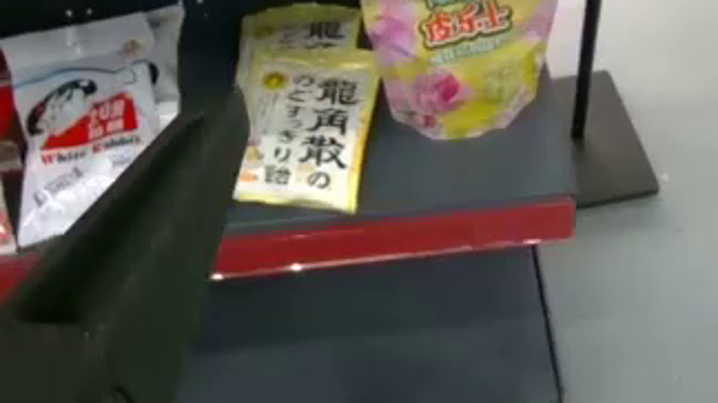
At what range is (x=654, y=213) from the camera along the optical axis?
1.18m

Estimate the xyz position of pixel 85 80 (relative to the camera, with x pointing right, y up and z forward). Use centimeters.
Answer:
(-26.1, 11.9, 74.6)

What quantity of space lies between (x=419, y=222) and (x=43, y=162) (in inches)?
13.91

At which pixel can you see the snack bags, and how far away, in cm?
(304, 102), 72.7 cm

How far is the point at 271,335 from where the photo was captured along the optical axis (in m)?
1.07

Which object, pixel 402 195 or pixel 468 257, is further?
pixel 468 257

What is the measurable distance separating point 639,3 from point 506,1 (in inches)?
37.98

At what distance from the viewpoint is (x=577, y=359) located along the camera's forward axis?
107.3cm

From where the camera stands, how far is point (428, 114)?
68.7 cm

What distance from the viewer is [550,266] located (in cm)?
115.7

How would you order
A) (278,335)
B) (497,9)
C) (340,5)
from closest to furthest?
(497,9) < (340,5) < (278,335)

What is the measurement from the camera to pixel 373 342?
41.16 inches

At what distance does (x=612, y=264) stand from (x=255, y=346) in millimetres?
563

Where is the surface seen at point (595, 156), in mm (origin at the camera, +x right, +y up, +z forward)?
(418, 77, 1234)

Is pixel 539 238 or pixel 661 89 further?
pixel 661 89

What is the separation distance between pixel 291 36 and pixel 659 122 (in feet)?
2.61

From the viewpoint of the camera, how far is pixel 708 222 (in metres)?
1.16

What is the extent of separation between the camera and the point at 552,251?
1169mm
